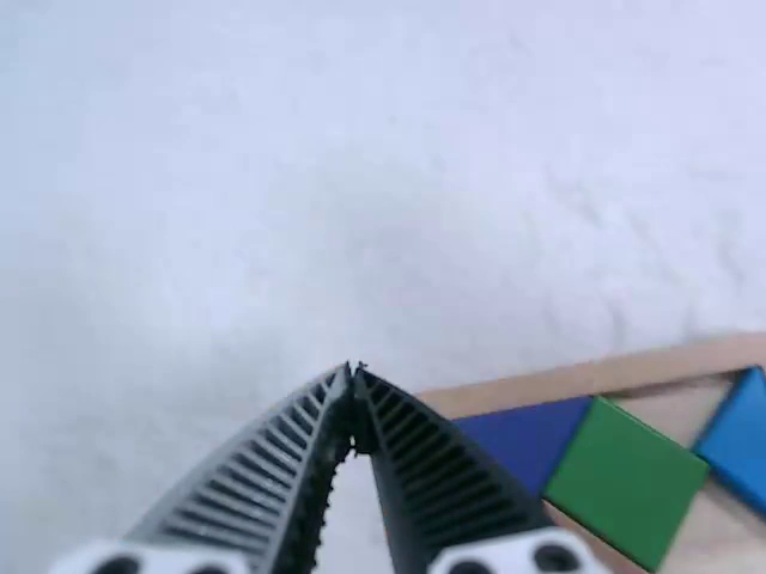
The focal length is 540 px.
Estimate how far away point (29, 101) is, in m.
0.225
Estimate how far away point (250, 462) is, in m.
0.094
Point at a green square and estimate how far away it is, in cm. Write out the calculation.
Location: (624, 481)
Edges: (595, 532), (658, 433)
Size in the image = √((658 - 595)² + (532 - 433)²) = 117 px
Actual size ≈ 3.3 cm
Distance = focal length · actual size / size in the image = 540 · 3.3 / 117 = 15.2 cm
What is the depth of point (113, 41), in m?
0.232
